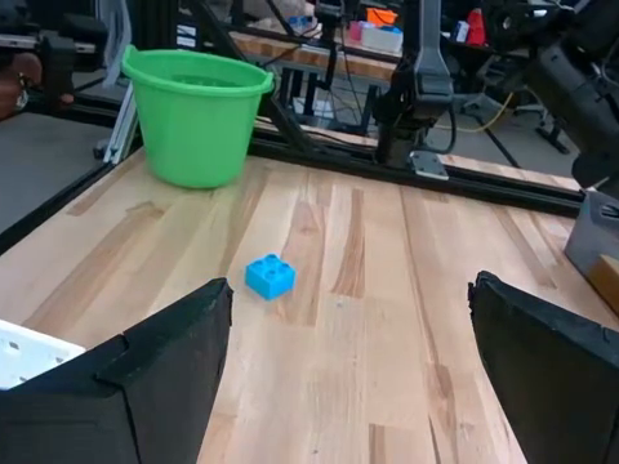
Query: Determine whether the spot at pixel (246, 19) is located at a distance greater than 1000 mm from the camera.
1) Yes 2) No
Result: 1
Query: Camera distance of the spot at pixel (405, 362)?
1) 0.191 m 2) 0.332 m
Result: 2
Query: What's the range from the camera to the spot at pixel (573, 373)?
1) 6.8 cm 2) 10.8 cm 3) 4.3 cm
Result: 1
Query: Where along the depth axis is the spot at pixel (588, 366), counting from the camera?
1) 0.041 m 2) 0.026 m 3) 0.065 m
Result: 3
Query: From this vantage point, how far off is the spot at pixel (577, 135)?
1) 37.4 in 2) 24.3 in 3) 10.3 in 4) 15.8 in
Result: 4
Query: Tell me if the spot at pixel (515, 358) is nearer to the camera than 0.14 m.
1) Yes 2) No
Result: 1
